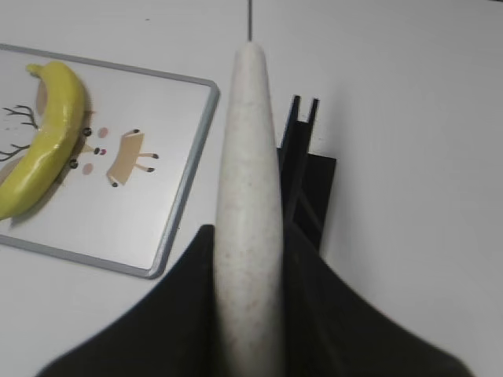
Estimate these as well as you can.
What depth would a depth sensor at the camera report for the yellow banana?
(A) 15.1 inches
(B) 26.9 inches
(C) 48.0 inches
(A) 15.1 inches
